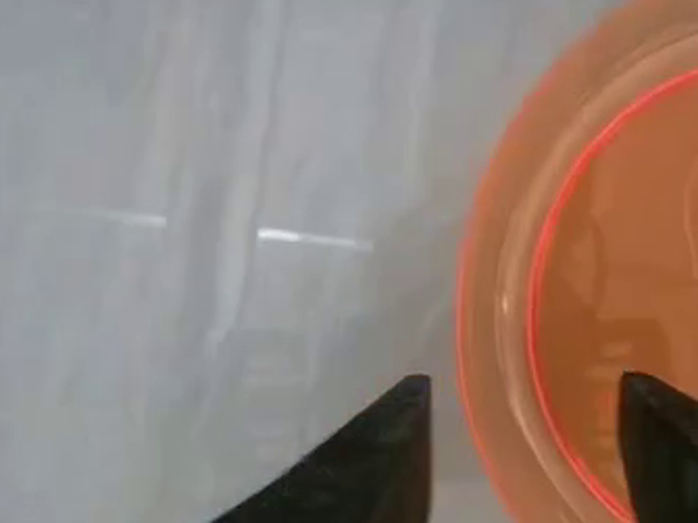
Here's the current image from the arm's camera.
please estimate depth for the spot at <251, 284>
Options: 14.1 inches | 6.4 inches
6.4 inches
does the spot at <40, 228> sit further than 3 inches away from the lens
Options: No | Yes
Yes
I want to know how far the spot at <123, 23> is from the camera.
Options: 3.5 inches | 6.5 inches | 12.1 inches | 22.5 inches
6.5 inches
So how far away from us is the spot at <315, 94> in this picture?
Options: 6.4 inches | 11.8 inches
6.4 inches
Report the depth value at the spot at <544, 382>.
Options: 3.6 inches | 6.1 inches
6.1 inches
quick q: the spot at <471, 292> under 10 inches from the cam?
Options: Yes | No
Yes
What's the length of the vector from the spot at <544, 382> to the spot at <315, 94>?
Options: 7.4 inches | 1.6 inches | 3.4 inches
3.4 inches
